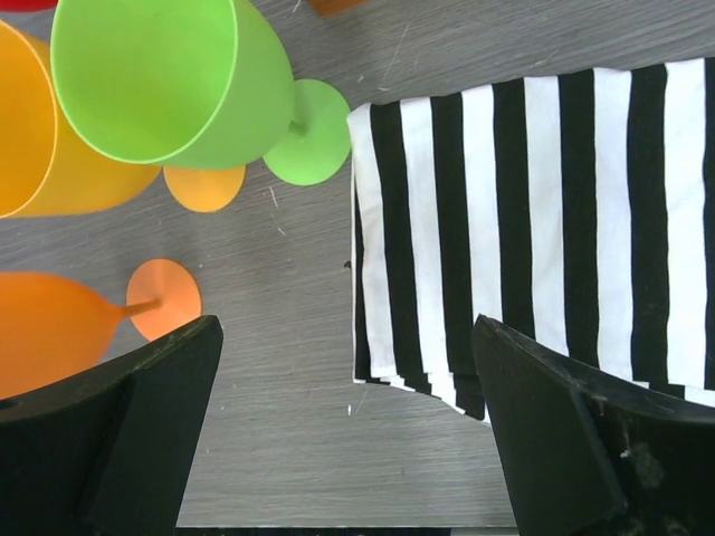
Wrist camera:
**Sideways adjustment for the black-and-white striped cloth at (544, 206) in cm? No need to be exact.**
right by 12 cm

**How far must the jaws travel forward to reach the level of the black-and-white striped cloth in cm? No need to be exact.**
about 12 cm

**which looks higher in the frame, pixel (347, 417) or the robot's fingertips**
the robot's fingertips

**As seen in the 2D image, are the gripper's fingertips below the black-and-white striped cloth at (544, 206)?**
yes

